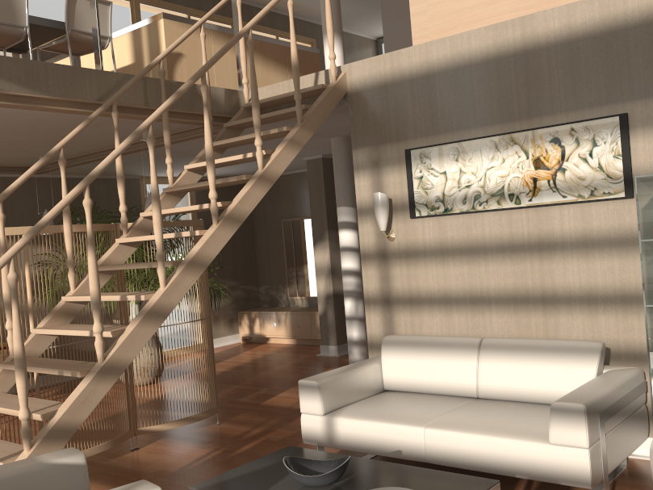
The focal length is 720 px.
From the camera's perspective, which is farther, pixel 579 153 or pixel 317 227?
pixel 317 227

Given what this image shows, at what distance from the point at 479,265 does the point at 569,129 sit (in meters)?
1.05

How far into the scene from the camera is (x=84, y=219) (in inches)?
297

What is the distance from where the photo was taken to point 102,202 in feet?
29.2

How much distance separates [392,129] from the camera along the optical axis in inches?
201

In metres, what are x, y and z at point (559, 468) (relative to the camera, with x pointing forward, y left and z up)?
(3.29, -1.08, -1.04)

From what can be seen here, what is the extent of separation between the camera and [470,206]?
4738 millimetres

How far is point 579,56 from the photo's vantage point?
4221mm

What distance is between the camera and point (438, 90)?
4851 millimetres

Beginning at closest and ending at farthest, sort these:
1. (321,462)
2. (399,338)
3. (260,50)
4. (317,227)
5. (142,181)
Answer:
(321,462) → (399,338) → (260,50) → (317,227) → (142,181)

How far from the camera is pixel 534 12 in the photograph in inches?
181

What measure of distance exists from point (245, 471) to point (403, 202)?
2.30 metres

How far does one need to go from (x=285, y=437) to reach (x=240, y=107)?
269cm

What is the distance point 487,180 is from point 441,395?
1.41 m

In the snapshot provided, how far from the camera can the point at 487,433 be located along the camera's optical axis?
3.55 meters

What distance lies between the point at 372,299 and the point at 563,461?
2.26 meters

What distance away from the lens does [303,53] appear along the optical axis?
26.9 feet

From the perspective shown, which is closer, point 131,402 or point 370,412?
point 370,412

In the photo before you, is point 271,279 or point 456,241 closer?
point 456,241

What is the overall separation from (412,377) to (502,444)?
1.10 meters

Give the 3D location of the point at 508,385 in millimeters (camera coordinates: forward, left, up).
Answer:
(4101, -1047, -810)

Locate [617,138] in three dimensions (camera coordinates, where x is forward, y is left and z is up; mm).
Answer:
(4099, -1682, 617)

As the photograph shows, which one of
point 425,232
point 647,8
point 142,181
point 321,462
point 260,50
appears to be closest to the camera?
point 321,462
